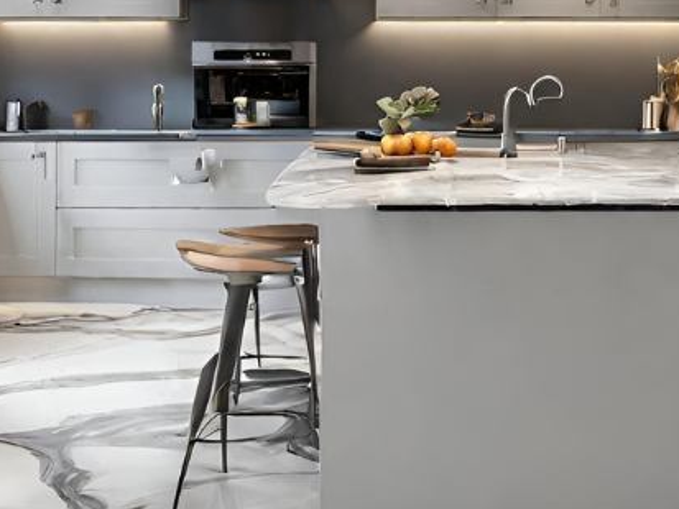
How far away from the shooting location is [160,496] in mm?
3818

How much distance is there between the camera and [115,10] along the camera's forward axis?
25.3ft

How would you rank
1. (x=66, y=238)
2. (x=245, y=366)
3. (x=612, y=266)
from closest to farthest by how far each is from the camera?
(x=612, y=266), (x=245, y=366), (x=66, y=238)

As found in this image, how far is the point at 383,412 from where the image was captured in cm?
304

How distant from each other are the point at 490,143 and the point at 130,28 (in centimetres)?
289

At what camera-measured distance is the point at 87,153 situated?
747 cm

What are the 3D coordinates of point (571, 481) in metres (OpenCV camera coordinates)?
(0.50, 0.49, 3.03)

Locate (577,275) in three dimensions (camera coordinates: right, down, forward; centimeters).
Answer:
(50, 4, 301)

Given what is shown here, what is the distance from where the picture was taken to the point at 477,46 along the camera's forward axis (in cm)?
802

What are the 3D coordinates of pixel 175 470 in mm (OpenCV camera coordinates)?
(-477, 627, 4108)

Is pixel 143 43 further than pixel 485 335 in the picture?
Yes

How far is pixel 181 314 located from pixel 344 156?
2586 millimetres

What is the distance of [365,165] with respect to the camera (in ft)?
13.0

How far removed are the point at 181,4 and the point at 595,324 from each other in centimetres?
513

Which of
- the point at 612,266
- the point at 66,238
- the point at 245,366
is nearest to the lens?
the point at 612,266

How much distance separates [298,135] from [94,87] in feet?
4.46

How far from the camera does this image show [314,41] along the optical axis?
8003mm

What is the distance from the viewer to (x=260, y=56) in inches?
309

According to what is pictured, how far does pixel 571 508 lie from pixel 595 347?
0.35m

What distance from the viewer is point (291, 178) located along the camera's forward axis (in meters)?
3.83

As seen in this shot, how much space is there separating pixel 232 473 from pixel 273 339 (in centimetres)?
254

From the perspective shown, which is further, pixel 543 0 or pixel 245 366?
pixel 543 0

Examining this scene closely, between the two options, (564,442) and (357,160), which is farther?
(357,160)
